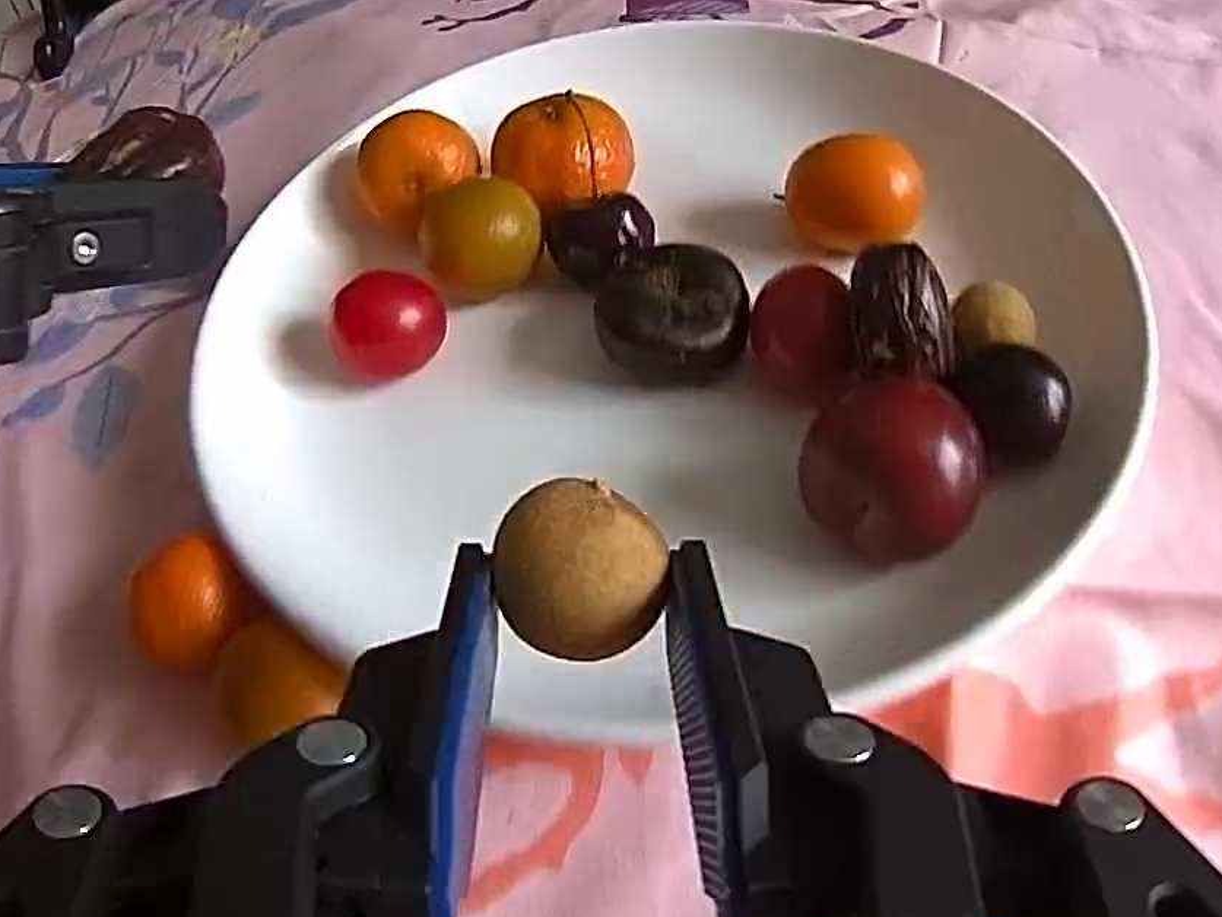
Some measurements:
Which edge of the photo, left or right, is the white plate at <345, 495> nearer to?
left
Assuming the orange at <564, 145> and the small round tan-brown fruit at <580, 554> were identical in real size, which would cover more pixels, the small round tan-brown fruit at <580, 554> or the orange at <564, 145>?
the small round tan-brown fruit
